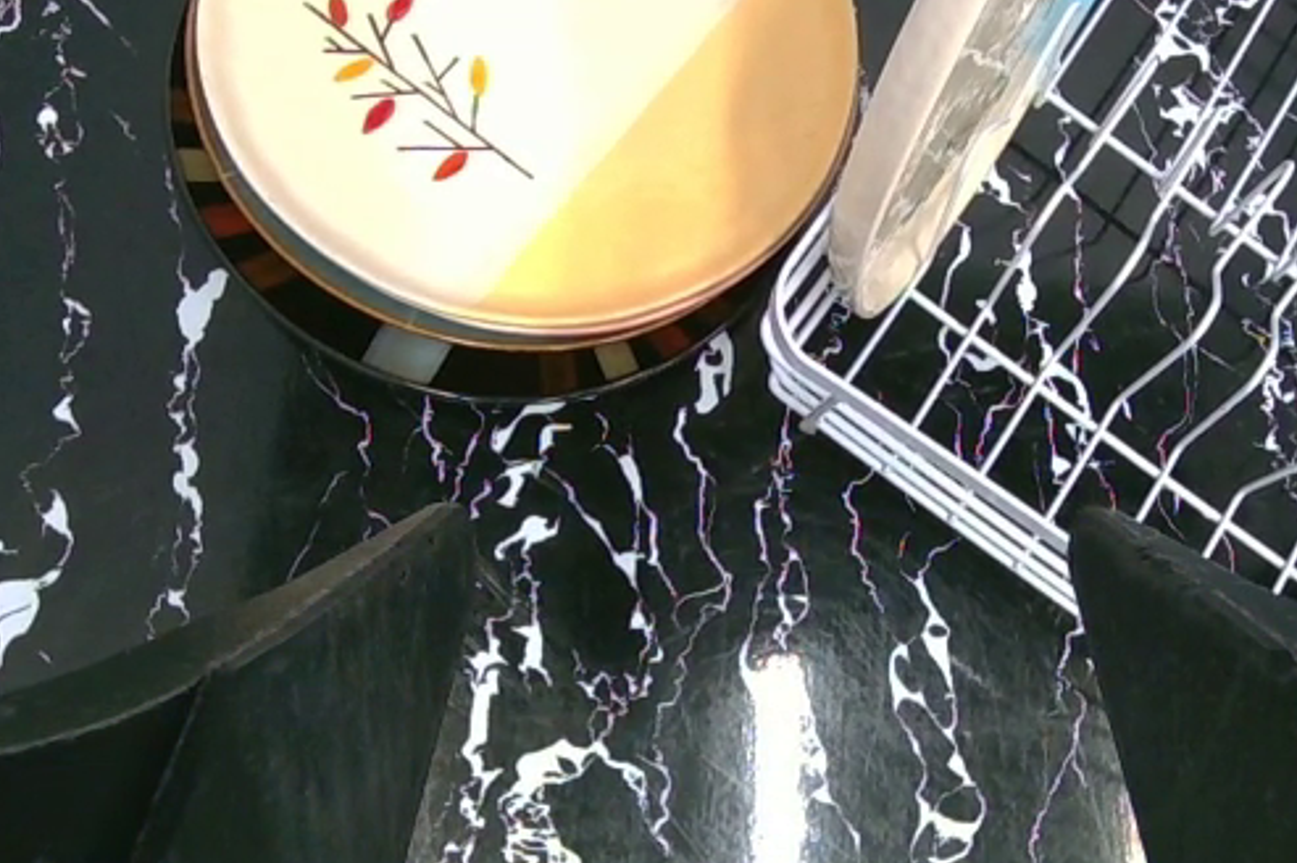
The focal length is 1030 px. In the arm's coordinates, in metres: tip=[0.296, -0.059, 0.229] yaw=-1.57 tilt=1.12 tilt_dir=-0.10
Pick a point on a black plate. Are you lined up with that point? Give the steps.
Black plate: pixel (424, 351)
Spot straight below the gripper: (648, 606)
Error right in the picture ≈ -0.078 m
Error up in the picture ≈ 0.078 m
Picture right, in the arm's axes = (cos(yaw), sin(yaw)) = (cos(-1.57), sin(-1.57)) = (0.001, -1.000)
Picture up, in the arm's axes = (-sin(yaw), cos(yaw)) = (1.000, 0.001)
Move = error right × picture right + error up × picture up = -0.078 × (0.001, -1.000) + 0.078 × (1.000, 0.001) = (0.078, 0.078) m
Goal = tip + move = (0.296, -0.059) + (0.078, 0.078) = (0.374, 0.019) m
Distance to move = √(0.078² + 0.078²) = 0.110 m
Lined up (within 0.02 m)? 0.110 ≥ 0.02, so no
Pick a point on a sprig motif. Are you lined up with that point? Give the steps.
Sprig motif: pixel (440, 98)
Spot straight below the gripper: (648, 606)
Error right in the picture ≈ -0.078 m
Error up in the picture ≈ 0.153 m
Picture right, in the arm's axes = (cos(yaw), sin(yaw)) = (cos(-1.57), sin(-1.57)) = (0.001, -1.000)
Picture up, in the arm's axes = (-sin(yaw), cos(yaw)) = (1.000, 0.001)
Move = error right × picture right + error up × picture up = -0.078 × (0.001, -1.000) + 0.153 × (1.000, 0.001) = (0.153, 0.078) m
Goal = tip + move = (0.296, -0.059) + (0.153, 0.078) = (0.449, 0.019) m
Distance to move = √(0.153² + 0.078²) = 0.172 m
Lined up (within 0.02 m)? 0.172 ≥ 0.02, so no
